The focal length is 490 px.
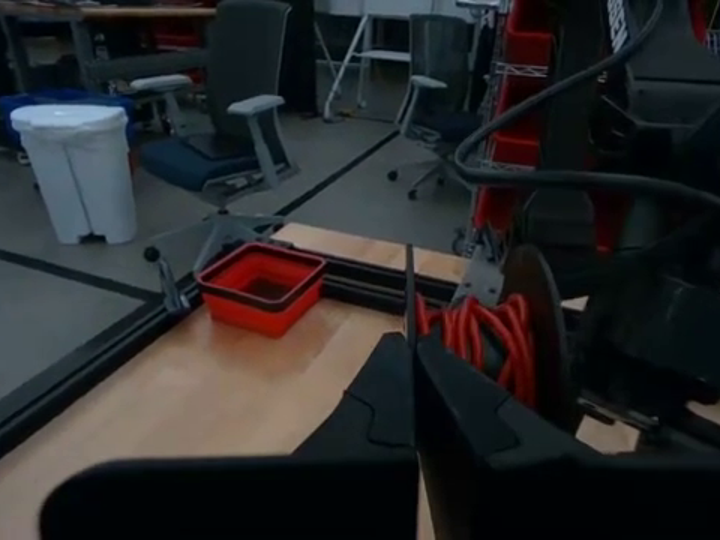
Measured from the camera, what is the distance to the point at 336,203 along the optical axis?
2.916 m

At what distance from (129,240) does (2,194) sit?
3.742 feet

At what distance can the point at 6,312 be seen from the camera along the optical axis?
1904mm

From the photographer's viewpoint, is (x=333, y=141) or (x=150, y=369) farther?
(x=333, y=141)

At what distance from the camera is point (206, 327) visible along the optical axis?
0.546 metres

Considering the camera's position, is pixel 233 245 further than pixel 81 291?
Yes

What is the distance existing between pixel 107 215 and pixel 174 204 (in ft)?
1.709

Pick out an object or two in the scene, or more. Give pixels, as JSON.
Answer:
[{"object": "black spool", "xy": [491, 344]}]

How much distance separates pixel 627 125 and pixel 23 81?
12.563 ft

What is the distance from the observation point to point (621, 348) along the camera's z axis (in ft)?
0.652

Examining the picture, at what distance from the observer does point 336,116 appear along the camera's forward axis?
4813mm

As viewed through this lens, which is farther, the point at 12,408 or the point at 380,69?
the point at 380,69

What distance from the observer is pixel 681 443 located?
0.211m

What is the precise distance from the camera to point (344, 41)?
4764 mm

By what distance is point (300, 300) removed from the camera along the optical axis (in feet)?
1.791

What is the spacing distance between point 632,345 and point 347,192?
2.932 meters

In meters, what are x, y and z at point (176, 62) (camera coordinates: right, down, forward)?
(-1.195, -1.352, 3.184)

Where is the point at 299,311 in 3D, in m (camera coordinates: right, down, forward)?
(-0.069, 0.047, 0.553)
